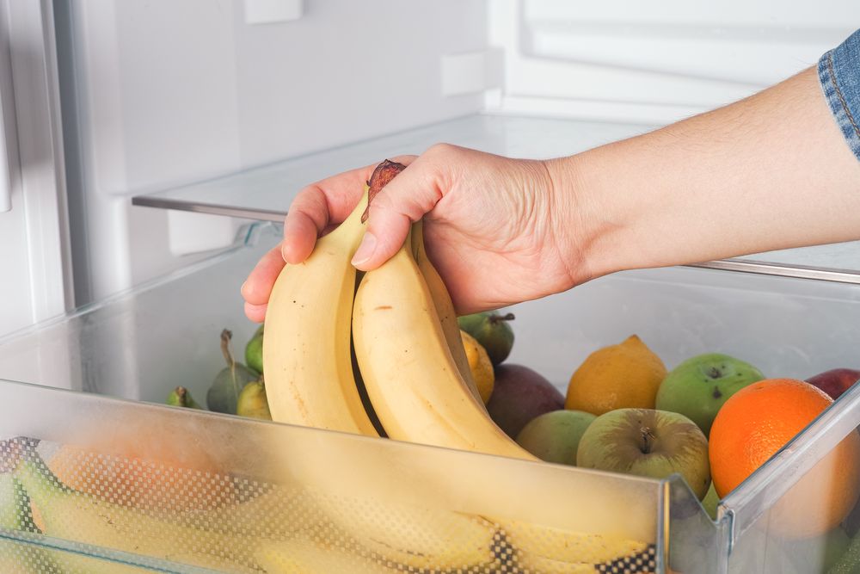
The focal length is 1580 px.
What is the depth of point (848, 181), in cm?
77.4
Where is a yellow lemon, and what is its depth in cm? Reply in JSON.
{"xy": [617, 379], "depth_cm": 94.1}
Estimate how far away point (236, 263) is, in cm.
109.3
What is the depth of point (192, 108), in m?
1.063
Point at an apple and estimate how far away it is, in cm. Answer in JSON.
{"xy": [647, 447], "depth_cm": 81.6}
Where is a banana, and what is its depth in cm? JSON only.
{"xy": [316, 336], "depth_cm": 79.0}
